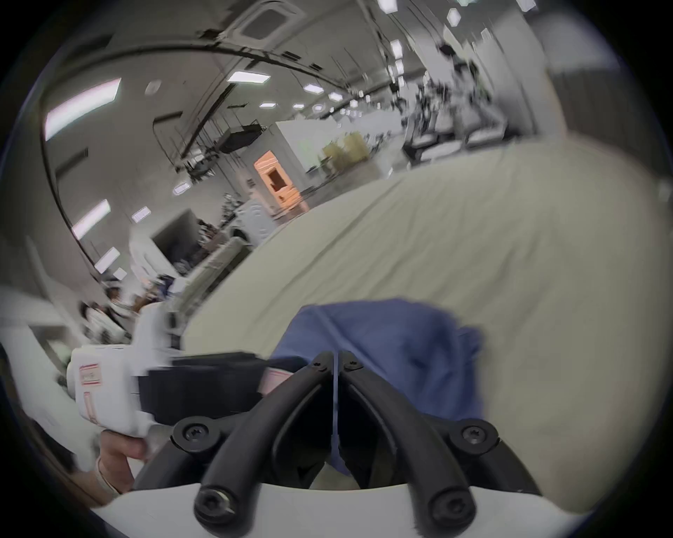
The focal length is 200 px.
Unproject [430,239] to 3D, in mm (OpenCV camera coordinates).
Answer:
(176, -55, 344)

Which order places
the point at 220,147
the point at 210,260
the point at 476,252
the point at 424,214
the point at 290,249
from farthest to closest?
the point at 220,147, the point at 210,260, the point at 290,249, the point at 424,214, the point at 476,252

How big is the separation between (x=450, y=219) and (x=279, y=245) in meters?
0.782

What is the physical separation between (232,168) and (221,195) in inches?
45.73

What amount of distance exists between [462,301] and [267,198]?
28.612ft

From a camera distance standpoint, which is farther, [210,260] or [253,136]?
[253,136]

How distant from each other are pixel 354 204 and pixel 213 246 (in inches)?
124.32

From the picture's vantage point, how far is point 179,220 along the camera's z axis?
5664mm

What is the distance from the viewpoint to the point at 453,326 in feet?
0.580

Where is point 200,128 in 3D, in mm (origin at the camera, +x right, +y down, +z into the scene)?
(-3699, -3846, 3649)

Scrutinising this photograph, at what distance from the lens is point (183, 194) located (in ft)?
18.391

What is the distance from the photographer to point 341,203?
3.186 feet

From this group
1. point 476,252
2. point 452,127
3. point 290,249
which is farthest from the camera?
point 452,127

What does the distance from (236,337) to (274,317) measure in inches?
5.12

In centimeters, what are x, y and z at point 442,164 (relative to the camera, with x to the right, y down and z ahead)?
(47.5, -47.2, 73.4)

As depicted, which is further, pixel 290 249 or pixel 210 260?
pixel 210 260

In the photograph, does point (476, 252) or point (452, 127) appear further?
point (452, 127)

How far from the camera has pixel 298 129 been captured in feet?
21.532

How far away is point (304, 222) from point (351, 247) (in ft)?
2.099

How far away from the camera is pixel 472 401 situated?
11.1cm

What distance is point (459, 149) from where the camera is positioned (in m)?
0.925

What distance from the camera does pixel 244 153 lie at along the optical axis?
22.281 feet

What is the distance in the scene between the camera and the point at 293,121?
20.820ft
